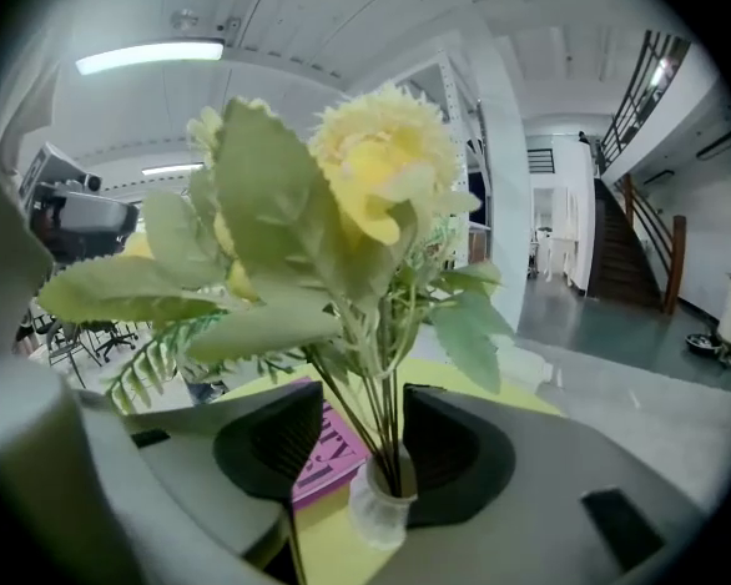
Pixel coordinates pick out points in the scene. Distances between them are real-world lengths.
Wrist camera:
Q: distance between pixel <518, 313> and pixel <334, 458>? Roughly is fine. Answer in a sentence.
That's roughly 1.27 metres.

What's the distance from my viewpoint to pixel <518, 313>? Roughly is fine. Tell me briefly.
0.98 metres or so.

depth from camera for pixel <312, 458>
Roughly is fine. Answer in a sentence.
It's roughly 0.16 metres from the lens.

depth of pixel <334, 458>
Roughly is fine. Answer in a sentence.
The camera is 0.16 metres from pixel <334, 458>.

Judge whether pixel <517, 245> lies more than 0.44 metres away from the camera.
yep

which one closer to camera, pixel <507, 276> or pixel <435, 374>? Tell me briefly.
Pixel <435, 374>, I think.

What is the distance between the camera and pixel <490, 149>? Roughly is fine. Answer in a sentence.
It's roughly 0.83 metres from the lens.

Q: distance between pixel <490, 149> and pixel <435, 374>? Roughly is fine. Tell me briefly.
About 1.28 metres, straight-line.

